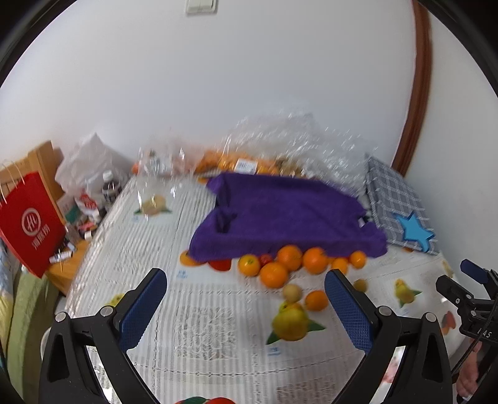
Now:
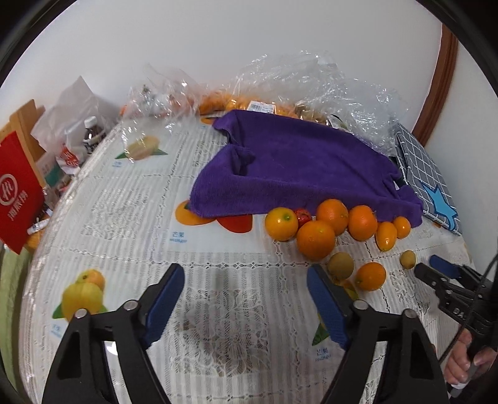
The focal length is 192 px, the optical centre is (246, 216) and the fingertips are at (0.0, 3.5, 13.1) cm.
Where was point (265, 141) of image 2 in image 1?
[247, 198]
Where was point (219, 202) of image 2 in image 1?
[209, 250]
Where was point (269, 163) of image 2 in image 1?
[248, 218]
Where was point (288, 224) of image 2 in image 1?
[252, 266]
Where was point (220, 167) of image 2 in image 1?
[208, 227]
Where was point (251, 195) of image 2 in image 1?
[229, 246]
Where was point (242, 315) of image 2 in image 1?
[220, 322]
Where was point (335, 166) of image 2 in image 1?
[303, 214]
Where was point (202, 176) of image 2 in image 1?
[197, 233]
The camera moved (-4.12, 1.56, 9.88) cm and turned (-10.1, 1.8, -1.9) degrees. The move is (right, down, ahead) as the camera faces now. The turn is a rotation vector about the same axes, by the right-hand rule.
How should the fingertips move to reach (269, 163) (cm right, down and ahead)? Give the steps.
Match in image 1: (248, 218)
Lens distortion: small
With the camera's turn undone = (248, 218) rotated by (10.1, -1.8, 1.9) degrees = (242, 184)
Disparity in x = 242 - 269 = -27 px
Pixels from centre = 242 - 246 = -4 px
Depth = (focal length × move right - pixels from centre × move ahead) / disparity = (192 × (-4.12) - (-4) × 9.88) / (-27) = (-791.04 - (-39.52)) / (-27) = -751.52 / (-27) = 27.8 cm
Right of the camera ≈ 3.5 cm
Down from the camera ≈ -7.8 cm
Offset = (right, down, depth) - fingertips = (3.5, -7.8, 27.8) - (0.0, 3.5, 13.1) = (3.5, -11.3, 14.7) cm
Between the fingers? no
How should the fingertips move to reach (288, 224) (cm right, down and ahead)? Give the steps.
Match in image 1: (252, 266)
Lens distortion: small
With the camera's turn undone = (252, 266) rotated by (10.1, -1.8, 1.9) degrees = (245, 231)
Disparity in x = 245 - 288 = -43 px
Pixels from centre = 245 - 246 = -1 px
Depth = (focal length × move right - pixels from centre × move ahead) / disparity = (192 × (-4.12) - (-1) × 9.88) / (-43) = (-791.04 - (-9.88)) / (-43) = -781.16 / (-43) = 18.2 cm
Right of the camera ≈ 4.1 cm
Down from the camera ≈ 0.9 cm
Offset = (right, down, depth) - fingertips = (4.1, 0.9, 18.2) - (0.0, 3.5, 13.1) = (4.1, -2.6, 5.1) cm
Between the fingers? no
